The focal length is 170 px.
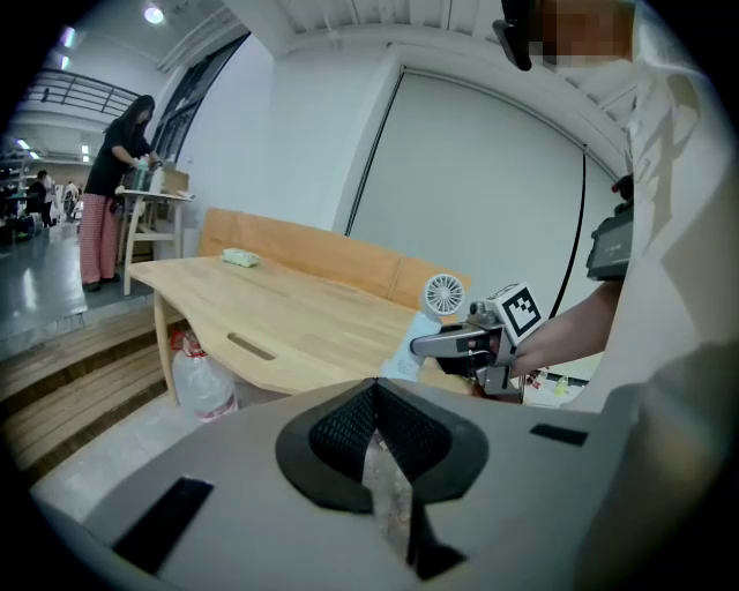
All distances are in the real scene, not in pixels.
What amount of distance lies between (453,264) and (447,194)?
1.583ft

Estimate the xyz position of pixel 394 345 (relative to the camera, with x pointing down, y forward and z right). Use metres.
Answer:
(0.146, 0.481, 0.062)

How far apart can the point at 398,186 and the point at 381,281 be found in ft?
2.26

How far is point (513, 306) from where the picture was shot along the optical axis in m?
0.19

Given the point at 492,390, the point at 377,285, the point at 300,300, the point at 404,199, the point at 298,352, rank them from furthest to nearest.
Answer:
the point at 404,199
the point at 377,285
the point at 300,300
the point at 298,352
the point at 492,390

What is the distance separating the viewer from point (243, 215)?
101.2cm

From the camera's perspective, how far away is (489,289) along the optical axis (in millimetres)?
1087

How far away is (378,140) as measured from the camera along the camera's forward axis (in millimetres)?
1024

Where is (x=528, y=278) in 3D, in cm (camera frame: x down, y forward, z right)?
(-11.4, 101.1, 112.4)

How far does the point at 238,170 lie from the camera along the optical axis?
1.02 meters

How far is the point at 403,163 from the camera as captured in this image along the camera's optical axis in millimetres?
1035

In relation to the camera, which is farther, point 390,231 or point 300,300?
point 390,231

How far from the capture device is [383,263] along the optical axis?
3.112ft

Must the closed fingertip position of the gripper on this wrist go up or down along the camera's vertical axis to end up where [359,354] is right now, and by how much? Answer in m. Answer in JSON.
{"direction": "down", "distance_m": 0.087}

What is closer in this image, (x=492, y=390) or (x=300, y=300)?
(x=492, y=390)

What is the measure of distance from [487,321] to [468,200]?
114.8 cm

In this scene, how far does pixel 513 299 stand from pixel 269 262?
1135 millimetres

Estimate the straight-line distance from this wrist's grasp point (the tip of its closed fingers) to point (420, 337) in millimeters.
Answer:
141

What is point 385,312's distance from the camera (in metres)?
0.74

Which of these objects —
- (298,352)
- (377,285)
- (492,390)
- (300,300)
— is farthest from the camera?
(377,285)

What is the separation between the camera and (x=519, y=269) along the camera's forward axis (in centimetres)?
101.7

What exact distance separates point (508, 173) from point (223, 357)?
5.564 feet

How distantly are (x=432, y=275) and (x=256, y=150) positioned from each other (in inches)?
62.42

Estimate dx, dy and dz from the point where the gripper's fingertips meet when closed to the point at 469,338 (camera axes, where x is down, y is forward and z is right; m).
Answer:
(0.006, 0.101, 0.121)

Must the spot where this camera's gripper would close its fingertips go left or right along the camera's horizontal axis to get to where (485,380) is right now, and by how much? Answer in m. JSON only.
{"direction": "right", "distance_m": 0.156}

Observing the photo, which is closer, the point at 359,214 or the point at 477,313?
the point at 477,313

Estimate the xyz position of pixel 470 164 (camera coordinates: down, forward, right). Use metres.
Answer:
(-0.904, 0.950, 0.680)
